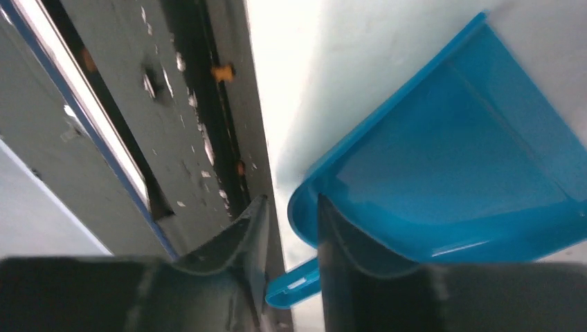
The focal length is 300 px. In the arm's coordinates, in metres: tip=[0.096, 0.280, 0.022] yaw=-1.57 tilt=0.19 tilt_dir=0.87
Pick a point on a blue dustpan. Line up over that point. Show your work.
Blue dustpan: at (453, 176)
Where the gripper would land: (292, 199)
Error right in the picture ≈ 0.072 m
Error up in the picture ≈ 0.020 m
Picture right, in the arm's axes = (cos(yaw), sin(yaw)) = (cos(-1.57), sin(-1.57)) = (0.001, -1.000)
Picture up, in the arm's axes = (-sin(yaw), cos(yaw)) = (1.000, 0.001)
Move = error right · picture right + error up · picture up = 0.072 · (0.001, -1.000) + 0.020 · (1.000, 0.001) = (0.020, -0.072) m
Goal = tip + move = (0.096, 0.280) + (0.020, -0.072) = (0.116, 0.208) m
Length of the move = √(0.020² + (-0.072)²) = 0.075 m
Lined up before the move (within 0.02 m)? 0.075 ≥ 0.02, so no
